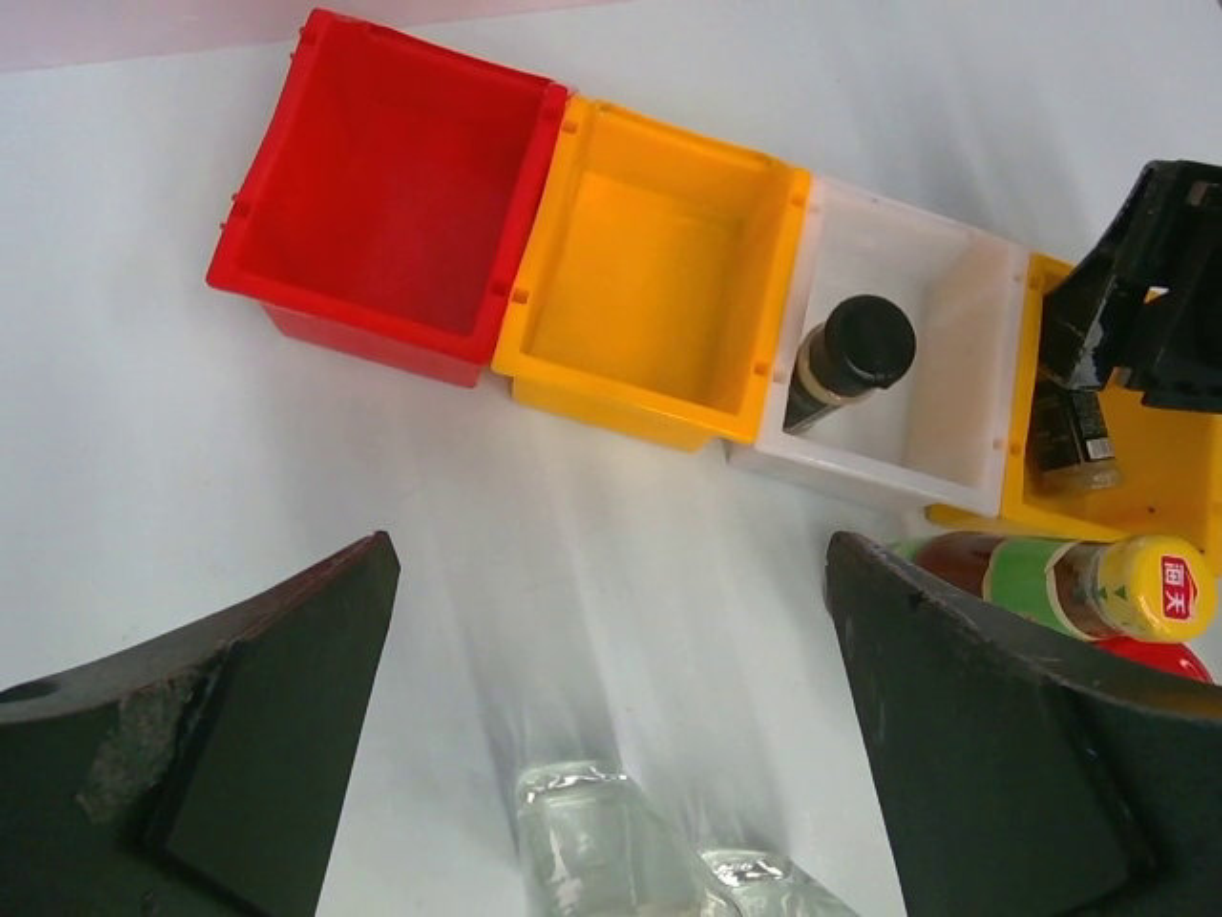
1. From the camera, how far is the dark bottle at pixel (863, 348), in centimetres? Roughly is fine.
31 cm.
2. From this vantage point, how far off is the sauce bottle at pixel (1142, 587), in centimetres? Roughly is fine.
22 cm.
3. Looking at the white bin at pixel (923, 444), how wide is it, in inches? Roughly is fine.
5 in.
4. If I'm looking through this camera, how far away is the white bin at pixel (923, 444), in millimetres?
404 mm.
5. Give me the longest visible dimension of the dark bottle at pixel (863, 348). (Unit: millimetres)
59 mm.
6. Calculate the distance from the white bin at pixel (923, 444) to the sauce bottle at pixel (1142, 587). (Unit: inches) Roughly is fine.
7 in.
